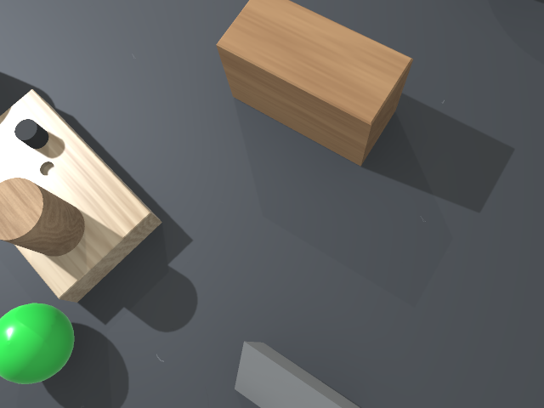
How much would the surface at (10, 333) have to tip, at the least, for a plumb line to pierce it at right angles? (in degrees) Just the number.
11
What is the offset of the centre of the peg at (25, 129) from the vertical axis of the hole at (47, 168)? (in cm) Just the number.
2.1
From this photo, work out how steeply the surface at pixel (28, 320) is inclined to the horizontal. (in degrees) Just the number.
37
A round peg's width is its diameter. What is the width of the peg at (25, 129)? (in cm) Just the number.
1.3
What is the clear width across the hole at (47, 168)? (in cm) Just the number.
0.9
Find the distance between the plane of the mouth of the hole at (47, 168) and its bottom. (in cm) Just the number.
0.4
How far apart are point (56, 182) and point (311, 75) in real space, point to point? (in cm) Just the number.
15.9
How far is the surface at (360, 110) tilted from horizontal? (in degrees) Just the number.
0
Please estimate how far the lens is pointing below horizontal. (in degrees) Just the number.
73
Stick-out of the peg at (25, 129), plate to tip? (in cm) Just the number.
1.3
